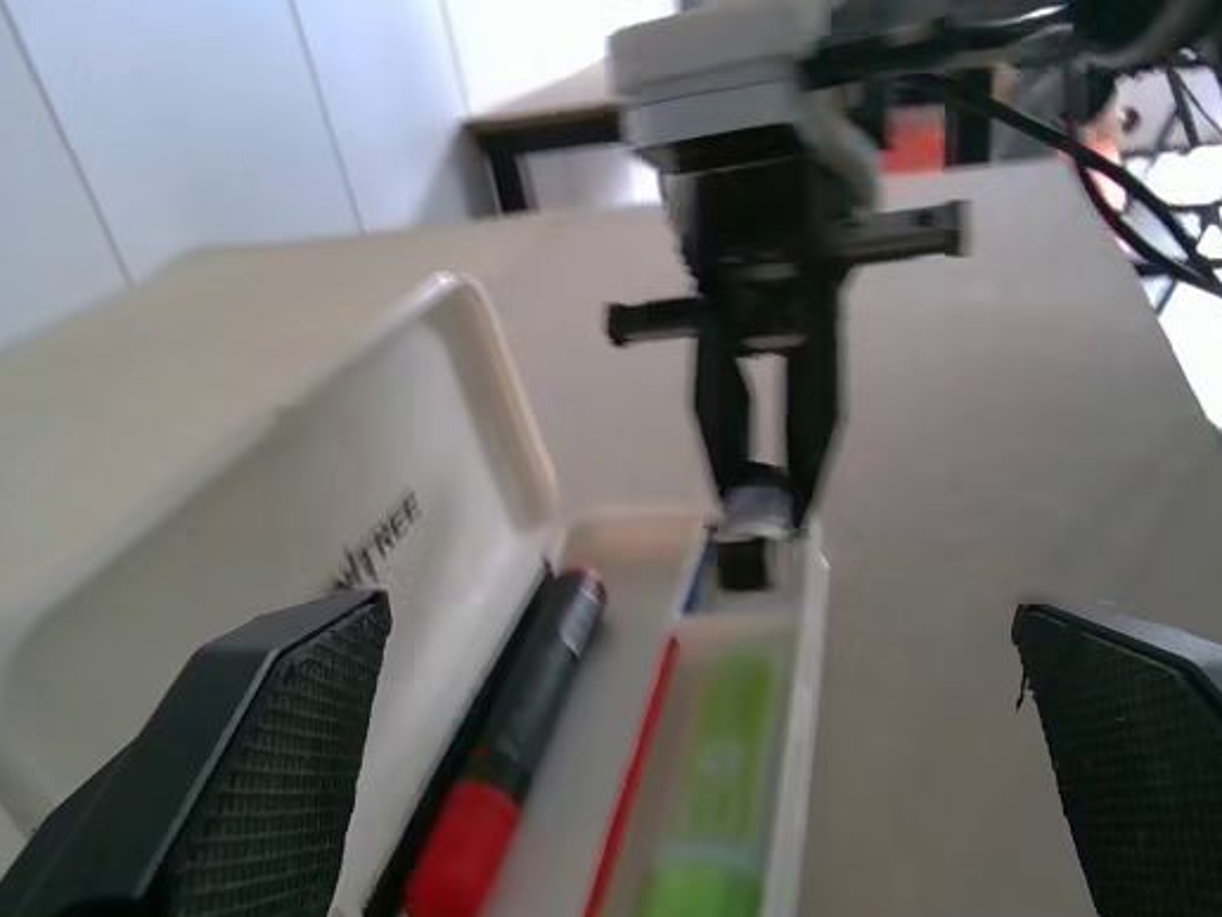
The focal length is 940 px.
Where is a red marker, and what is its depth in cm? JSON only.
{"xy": [455, 873], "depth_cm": 19.4}
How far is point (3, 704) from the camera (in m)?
0.13
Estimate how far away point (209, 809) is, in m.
0.06
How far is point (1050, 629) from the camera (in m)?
0.10
